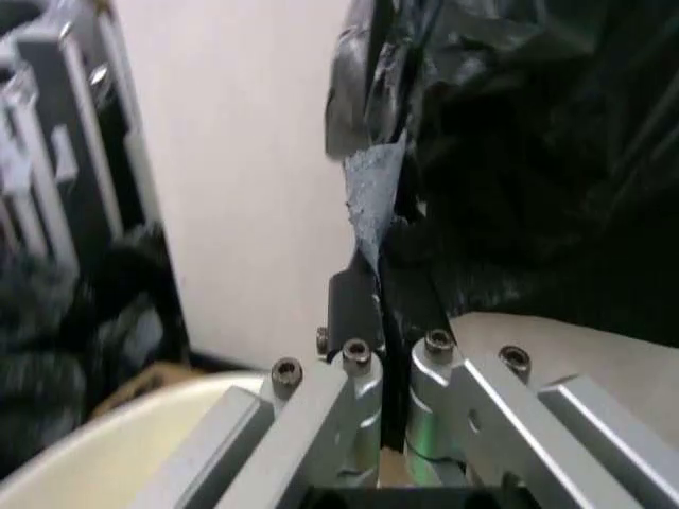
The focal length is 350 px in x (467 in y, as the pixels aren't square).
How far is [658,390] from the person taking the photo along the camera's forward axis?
349 millimetres

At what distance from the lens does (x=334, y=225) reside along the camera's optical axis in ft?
1.760

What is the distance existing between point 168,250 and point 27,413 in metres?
0.350

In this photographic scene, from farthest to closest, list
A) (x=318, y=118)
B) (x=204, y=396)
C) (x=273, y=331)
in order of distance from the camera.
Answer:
(x=273, y=331) → (x=318, y=118) → (x=204, y=396)

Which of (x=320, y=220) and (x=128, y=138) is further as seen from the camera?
(x=128, y=138)

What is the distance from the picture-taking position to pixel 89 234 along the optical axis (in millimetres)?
922

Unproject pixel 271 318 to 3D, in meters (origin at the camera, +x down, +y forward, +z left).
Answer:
(0.088, 0.682, 0.126)

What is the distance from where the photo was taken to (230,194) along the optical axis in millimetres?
661

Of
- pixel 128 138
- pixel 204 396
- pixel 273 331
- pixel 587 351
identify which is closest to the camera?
pixel 204 396

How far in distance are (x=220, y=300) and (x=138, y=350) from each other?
0.233 m

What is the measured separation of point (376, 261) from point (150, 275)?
86.9cm

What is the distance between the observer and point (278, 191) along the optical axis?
58.7cm

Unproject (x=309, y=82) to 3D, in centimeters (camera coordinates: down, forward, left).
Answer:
(-19.2, 50.0, 3.7)

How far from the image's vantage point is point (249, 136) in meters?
0.595

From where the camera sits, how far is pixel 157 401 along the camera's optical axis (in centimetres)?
27.4

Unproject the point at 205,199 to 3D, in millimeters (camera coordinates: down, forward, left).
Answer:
(-91, 708, 266)

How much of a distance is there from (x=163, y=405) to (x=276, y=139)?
1.225 ft

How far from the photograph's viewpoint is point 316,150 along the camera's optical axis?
52.0 centimetres

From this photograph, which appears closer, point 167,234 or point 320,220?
point 320,220

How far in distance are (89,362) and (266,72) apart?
60.0 centimetres

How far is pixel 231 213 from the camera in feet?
2.207

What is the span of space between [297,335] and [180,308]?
388 millimetres

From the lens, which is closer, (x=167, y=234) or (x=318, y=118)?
(x=318, y=118)
